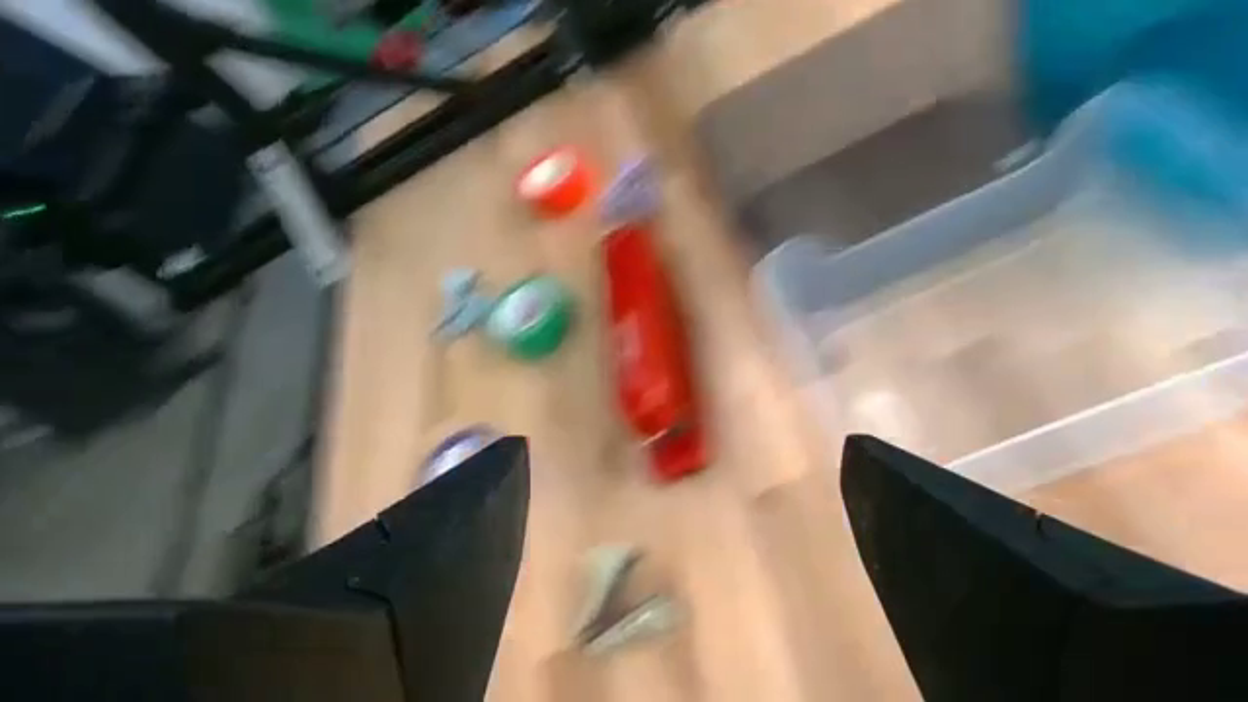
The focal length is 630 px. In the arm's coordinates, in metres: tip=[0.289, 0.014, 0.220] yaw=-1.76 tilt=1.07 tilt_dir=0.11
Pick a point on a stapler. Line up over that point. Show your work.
Stapler: at (644, 351)
Going straight down, the gripper lands at: (910, 670)
Gap right in the image ≈ -0.095 m
Gap up in the image ≈ 0.162 m
Image right, in the arm's axes = (cos(yaw), sin(yaw)) = (cos(-1.76), sin(-1.76)) = (-0.188, -0.982)
Image up, in the arm's axes = (-sin(yaw), cos(yaw)) = (0.982, -0.188)
Move = gap right × image right + gap up × image up = -0.095 × (-0.188, -0.982) + 0.162 × (0.982, -0.188) = (0.177, 0.063) m
New position = tip + move = (0.289, 0.014) + (0.177, 0.063) = (0.466, 0.077) m
Length of the move = √(0.177² + 0.063²) = 0.188 m
Lined up already (within 0.02 m)? 0.188 ≥ 0.02, so no
